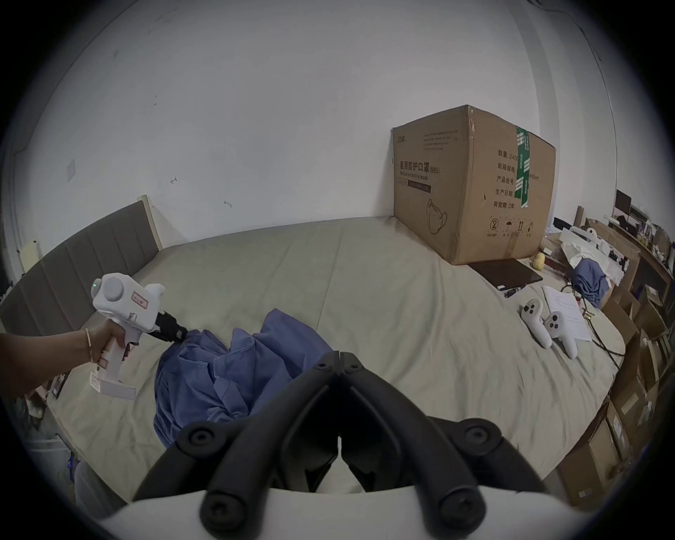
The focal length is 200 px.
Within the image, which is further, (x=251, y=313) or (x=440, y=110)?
(x=440, y=110)

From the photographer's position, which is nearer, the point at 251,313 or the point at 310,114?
the point at 251,313

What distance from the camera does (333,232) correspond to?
0.873 m

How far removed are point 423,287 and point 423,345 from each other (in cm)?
18.9

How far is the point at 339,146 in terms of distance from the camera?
89.1 cm

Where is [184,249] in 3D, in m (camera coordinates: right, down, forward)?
(-0.844, -0.115, 0.897)

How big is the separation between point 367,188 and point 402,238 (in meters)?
0.404

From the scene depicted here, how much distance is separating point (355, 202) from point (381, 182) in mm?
183

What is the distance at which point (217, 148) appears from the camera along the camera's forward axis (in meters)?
0.804

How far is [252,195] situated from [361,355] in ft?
3.204

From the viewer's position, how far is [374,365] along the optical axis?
1.001 ft

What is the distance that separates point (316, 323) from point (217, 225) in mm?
968

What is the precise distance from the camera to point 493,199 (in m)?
0.469

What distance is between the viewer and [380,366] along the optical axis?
30.2cm

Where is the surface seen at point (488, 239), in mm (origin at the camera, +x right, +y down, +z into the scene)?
(505, -104, 538)

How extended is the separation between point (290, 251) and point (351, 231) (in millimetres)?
296

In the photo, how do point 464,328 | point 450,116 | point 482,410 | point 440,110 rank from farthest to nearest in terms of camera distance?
point 440,110 → point 450,116 → point 464,328 → point 482,410

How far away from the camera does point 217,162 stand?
84.4 cm

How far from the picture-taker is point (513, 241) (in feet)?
1.798

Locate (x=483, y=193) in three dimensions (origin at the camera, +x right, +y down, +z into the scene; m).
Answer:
(0.433, -0.227, 0.460)

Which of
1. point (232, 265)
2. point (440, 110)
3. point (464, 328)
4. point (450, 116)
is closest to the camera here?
point (464, 328)

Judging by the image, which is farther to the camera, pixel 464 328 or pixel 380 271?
pixel 380 271

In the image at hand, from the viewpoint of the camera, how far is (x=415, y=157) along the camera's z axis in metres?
0.710
